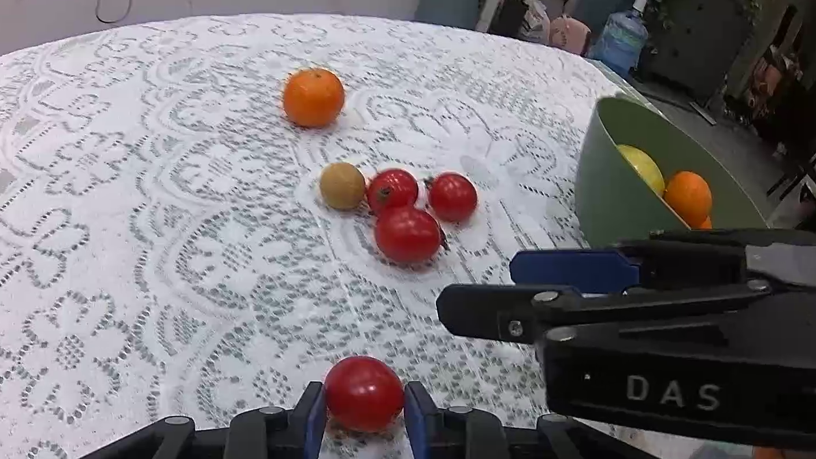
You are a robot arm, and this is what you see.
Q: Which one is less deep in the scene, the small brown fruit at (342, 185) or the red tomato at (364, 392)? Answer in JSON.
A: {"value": "red tomato"}
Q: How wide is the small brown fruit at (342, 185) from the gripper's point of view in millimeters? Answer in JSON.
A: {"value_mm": 26}
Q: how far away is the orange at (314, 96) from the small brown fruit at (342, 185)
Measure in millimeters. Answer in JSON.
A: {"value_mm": 81}
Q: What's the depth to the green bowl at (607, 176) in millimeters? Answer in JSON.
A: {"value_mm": 226}
